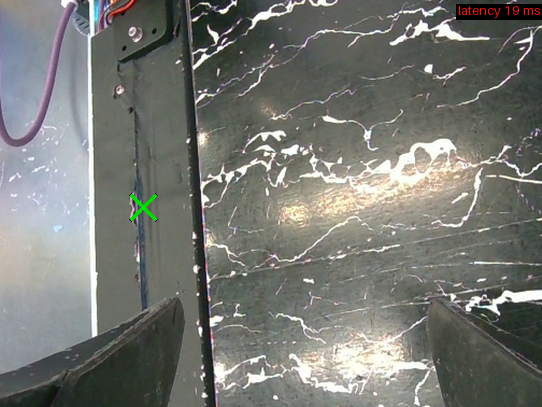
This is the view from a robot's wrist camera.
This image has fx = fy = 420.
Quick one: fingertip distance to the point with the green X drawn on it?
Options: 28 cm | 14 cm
28 cm
